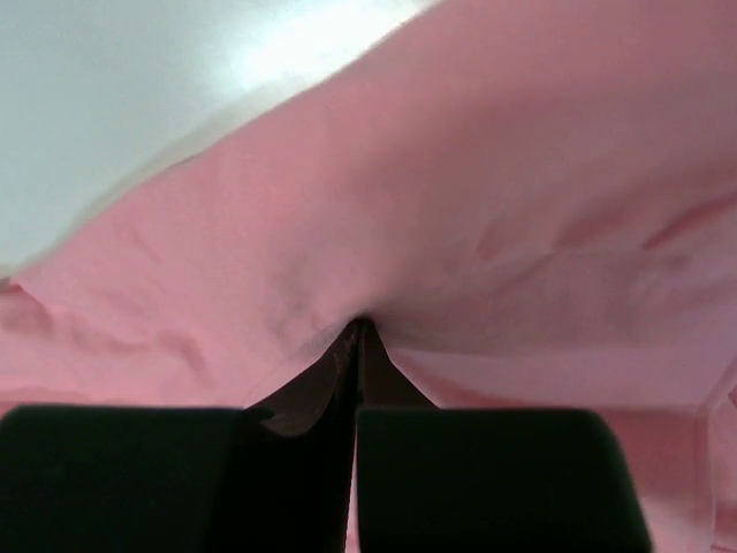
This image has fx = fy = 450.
Give me the range from the camera to the point at (287, 325).
1) 79 mm
2) 308 mm
3) 609 mm
4) 155 mm
Answer:
4
what depth is the point at (548, 255) at
1) 379 mm
2) 211 mm
3) 65 mm
4) 117 mm
Answer:
4
From where this photo was taken, how far away is the point at (401, 348)?
1) 243 mm
2) 148 mm
Answer:
2
how far away is the point at (446, 175) from the camera in this shot
1) 58 mm
2) 421 mm
3) 113 mm
4) 218 mm
Answer:
3
